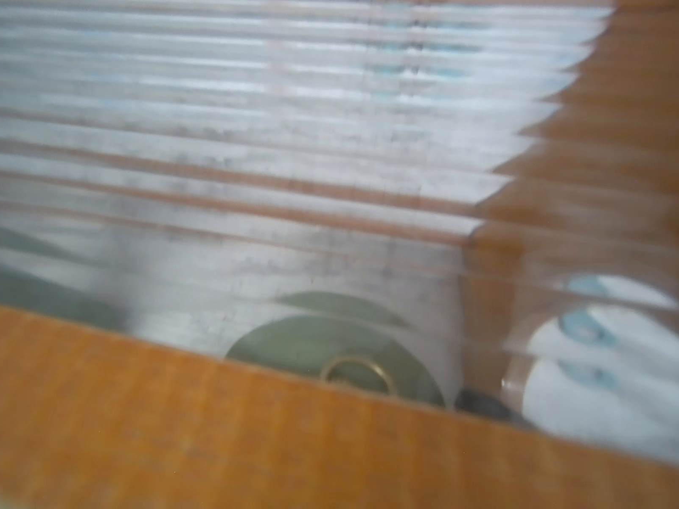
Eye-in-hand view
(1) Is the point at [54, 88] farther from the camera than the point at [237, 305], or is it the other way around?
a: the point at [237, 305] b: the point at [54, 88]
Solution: b
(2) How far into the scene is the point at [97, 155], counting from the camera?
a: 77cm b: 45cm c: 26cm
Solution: c
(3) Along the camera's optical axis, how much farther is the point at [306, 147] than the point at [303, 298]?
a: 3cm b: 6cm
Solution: b
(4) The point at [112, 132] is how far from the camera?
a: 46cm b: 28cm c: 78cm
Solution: b
